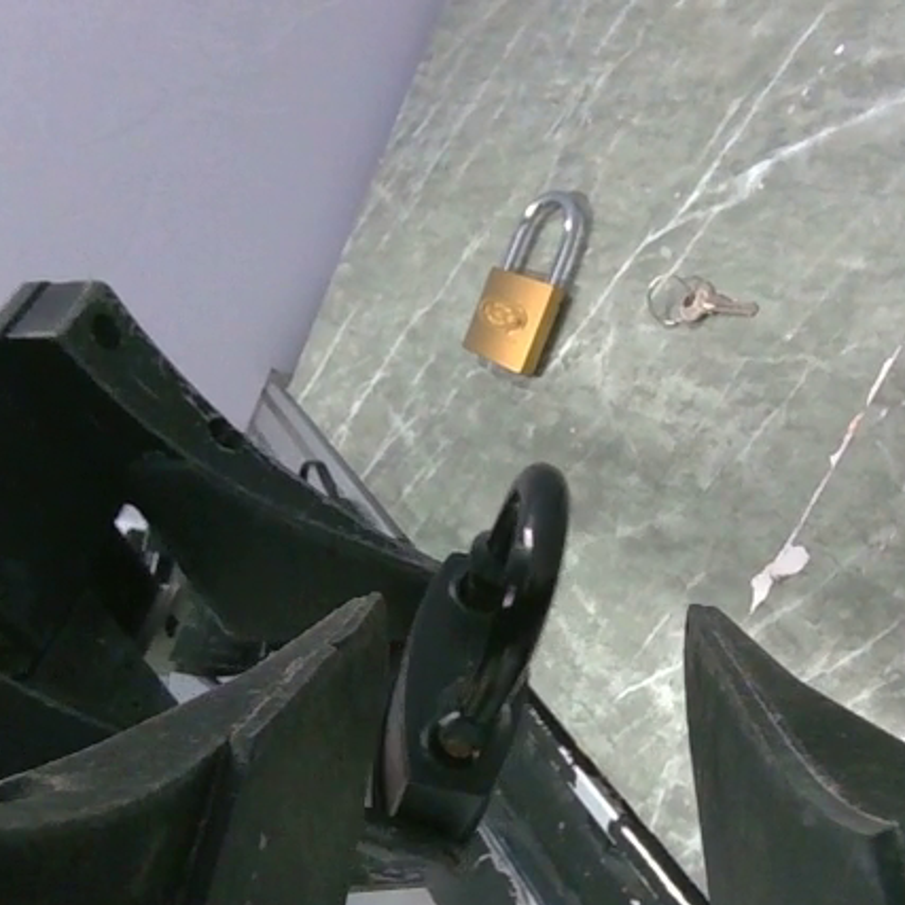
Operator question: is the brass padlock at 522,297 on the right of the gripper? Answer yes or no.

No

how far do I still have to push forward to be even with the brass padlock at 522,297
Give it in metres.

~0.328 metres

